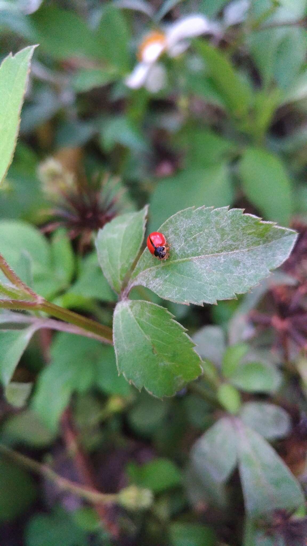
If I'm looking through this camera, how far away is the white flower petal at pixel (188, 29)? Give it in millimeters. In this image, the depth of the white flower petal at pixel (188, 29) is roughly 124 mm.
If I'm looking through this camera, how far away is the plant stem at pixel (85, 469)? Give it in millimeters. In this image, the depth of the plant stem at pixel (85, 469) is roughly 142 mm.
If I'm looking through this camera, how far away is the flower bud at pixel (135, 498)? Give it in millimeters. In this image, the depth of the flower bud at pixel (135, 498) is roughly 123 mm.
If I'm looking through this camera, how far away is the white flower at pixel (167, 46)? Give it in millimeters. In this image, the depth of the white flower at pixel (167, 46) is roughly 136 mm.
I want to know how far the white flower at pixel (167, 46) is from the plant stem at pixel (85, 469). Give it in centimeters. The segment joining the white flower at pixel (167, 46) and the plant stem at pixel (85, 469) has a length of 13.0 cm.
